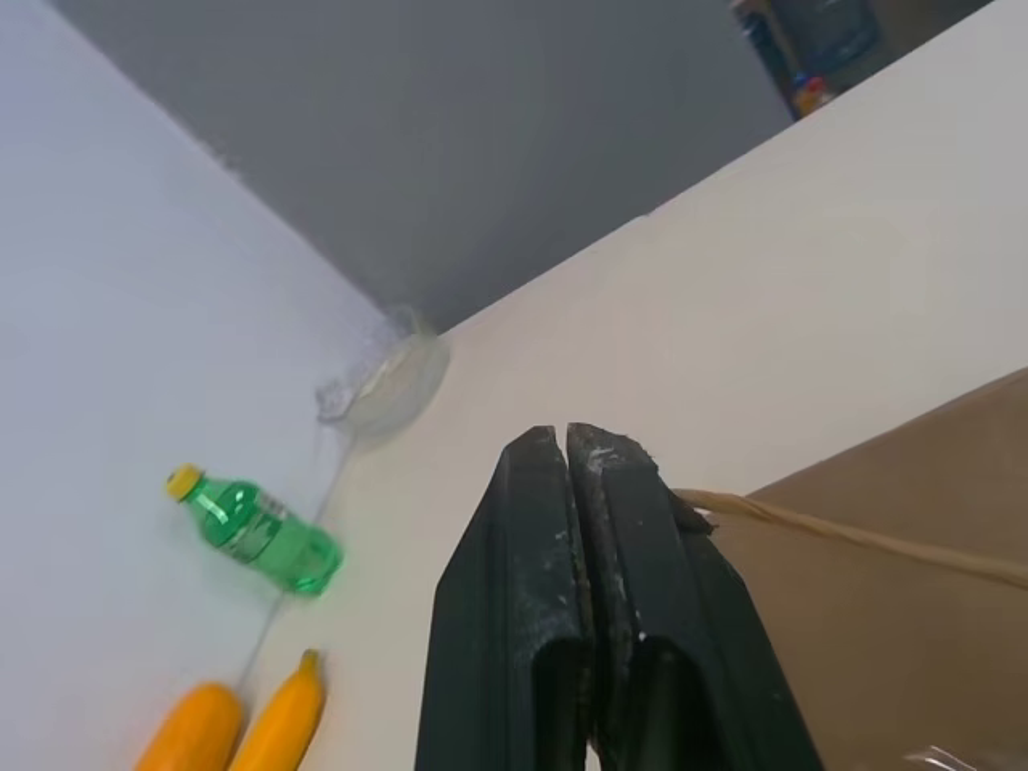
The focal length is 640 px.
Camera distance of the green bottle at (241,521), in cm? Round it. 52 centimetres.
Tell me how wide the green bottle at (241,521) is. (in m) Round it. 0.06 metres wide.
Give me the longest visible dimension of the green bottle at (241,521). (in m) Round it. around 0.16 metres
